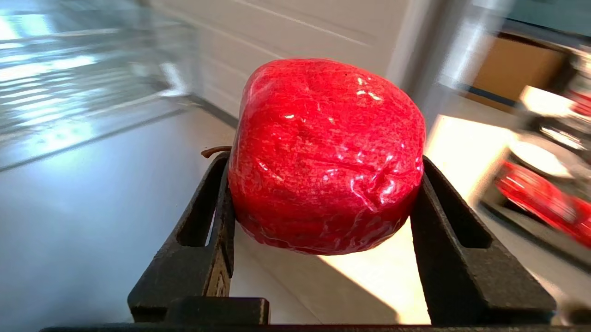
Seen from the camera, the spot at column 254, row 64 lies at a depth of 0.45 m.
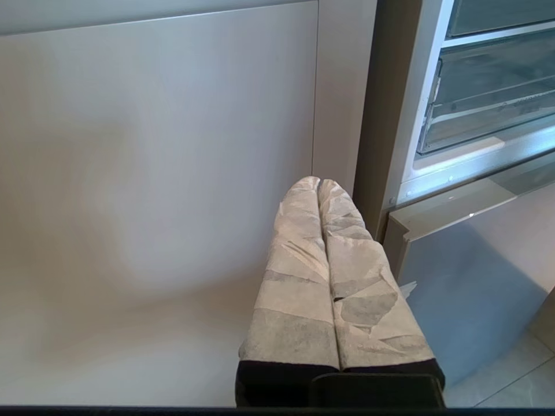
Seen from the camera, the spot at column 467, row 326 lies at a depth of 0.81 m.
